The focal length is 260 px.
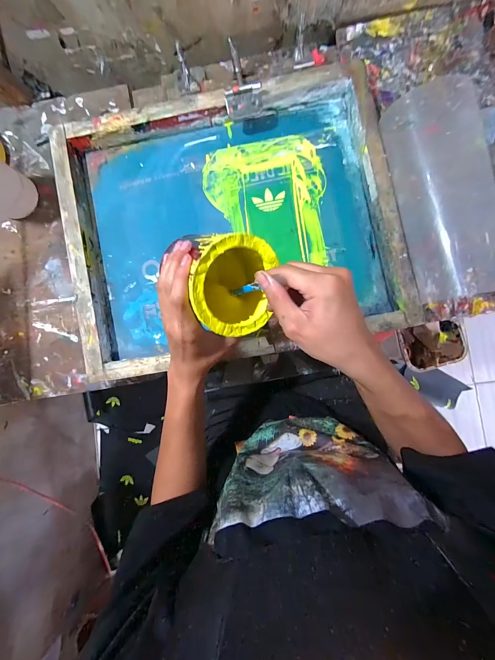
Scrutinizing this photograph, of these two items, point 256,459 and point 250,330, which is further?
point 256,459

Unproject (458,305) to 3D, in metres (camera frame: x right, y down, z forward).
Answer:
(0.364, -0.042, 0.457)

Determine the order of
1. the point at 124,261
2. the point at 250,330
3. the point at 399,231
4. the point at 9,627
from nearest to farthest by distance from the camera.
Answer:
the point at 250,330 < the point at 399,231 < the point at 124,261 < the point at 9,627

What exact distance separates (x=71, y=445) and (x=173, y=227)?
39.56 inches

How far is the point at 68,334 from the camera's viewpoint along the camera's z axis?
495 millimetres

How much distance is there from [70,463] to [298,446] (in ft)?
3.417

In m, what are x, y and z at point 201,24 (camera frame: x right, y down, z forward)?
(-0.080, -0.536, 0.464)

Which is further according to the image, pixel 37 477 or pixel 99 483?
pixel 99 483

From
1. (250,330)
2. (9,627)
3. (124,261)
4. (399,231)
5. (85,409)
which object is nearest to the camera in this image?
(250,330)

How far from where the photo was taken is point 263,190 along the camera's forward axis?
476 millimetres

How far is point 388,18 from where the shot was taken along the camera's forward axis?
1.591ft

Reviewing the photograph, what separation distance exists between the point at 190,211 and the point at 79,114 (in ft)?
0.983

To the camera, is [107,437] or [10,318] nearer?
[10,318]

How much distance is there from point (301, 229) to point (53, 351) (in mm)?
509

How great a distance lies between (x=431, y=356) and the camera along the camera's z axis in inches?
32.49

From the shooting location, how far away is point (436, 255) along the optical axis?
445 millimetres

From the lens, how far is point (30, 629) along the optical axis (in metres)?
0.777

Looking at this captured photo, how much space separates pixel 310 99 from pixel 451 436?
0.579 metres

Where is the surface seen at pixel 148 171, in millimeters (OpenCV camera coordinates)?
(-183, -294, 492)

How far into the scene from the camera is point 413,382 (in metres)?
1.019

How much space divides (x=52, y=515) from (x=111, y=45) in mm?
1282

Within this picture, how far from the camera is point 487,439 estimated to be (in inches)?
41.06

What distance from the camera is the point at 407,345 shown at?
0.867m
